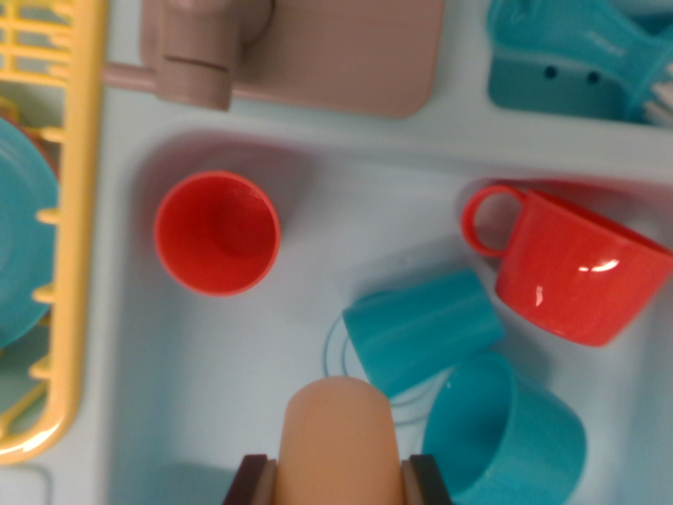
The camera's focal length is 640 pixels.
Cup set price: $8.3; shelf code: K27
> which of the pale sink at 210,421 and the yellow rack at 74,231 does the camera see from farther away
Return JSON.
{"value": "pale sink"}
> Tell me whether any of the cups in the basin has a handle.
Yes, one does.
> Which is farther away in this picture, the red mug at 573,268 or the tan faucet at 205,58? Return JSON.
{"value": "red mug"}
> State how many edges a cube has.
12 edges
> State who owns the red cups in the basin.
I can't tell who owns them from the photo.
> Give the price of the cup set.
$8.3
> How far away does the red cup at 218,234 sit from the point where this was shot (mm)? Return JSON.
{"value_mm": 260}
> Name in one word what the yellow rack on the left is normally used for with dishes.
Drying
